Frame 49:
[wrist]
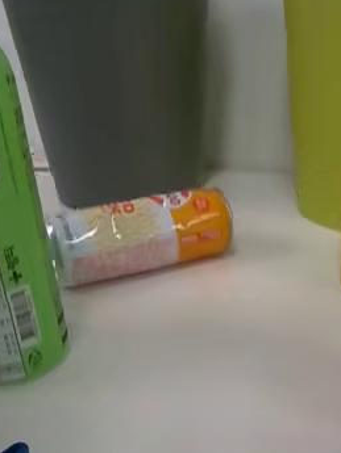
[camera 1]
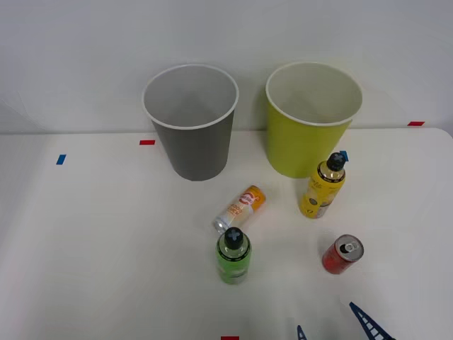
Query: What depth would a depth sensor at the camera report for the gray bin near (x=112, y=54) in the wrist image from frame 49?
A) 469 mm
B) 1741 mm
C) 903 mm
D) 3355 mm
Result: A)
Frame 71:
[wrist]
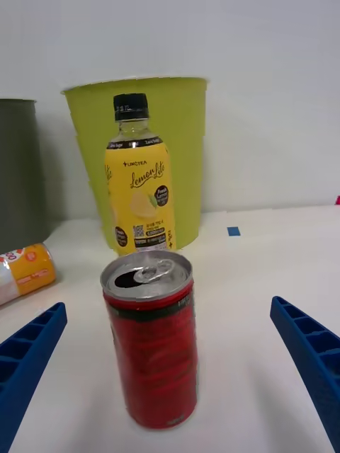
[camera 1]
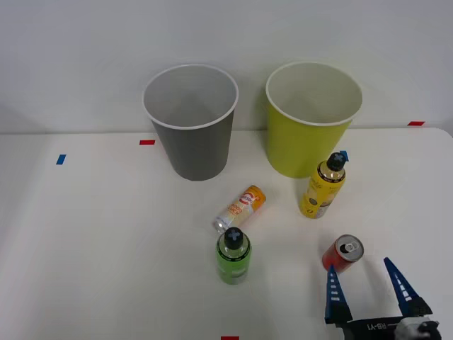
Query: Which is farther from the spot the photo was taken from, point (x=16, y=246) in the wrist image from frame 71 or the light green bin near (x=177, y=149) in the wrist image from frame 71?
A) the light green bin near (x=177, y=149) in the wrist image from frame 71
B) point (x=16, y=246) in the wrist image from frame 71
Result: B)
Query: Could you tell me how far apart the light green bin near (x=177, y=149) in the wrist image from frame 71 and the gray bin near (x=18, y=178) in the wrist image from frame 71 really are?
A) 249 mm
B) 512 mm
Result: A)
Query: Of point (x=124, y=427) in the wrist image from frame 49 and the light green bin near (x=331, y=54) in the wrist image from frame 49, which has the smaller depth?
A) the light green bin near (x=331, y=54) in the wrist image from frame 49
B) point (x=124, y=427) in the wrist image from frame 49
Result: B)
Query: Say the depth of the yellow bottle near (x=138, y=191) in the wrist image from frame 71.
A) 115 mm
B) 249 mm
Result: B)
